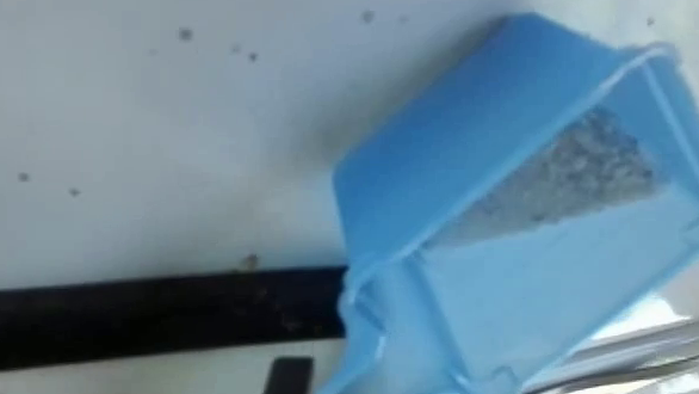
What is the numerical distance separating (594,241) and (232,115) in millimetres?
83

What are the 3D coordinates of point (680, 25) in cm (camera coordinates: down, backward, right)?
(-4.1, -21.2, 7.9)

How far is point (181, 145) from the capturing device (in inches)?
7.26

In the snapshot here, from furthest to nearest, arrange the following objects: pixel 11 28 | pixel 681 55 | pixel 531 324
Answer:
pixel 681 55 > pixel 531 324 > pixel 11 28

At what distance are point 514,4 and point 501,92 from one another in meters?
0.028

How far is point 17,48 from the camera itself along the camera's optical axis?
16.3cm

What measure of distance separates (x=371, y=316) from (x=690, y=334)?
15.7 centimetres

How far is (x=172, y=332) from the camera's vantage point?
20.3 centimetres

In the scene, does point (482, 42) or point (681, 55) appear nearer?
point (482, 42)

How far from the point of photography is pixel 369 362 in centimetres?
18.0

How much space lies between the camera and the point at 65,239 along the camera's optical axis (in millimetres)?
187

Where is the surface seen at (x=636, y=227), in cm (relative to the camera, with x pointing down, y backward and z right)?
(0.7, -18.8, 6.2)

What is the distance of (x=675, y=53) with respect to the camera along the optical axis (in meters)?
0.216

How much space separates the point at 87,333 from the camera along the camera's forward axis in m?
0.196

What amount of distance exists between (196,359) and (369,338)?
2.06 inches

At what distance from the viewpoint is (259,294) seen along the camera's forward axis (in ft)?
0.686

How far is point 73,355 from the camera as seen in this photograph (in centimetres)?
19.6

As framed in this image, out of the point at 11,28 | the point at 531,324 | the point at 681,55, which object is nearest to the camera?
the point at 11,28

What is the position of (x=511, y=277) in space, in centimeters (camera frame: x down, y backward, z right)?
(1.8, -19.4, 3.6)

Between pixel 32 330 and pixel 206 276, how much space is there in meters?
0.040

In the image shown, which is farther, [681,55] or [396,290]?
[681,55]
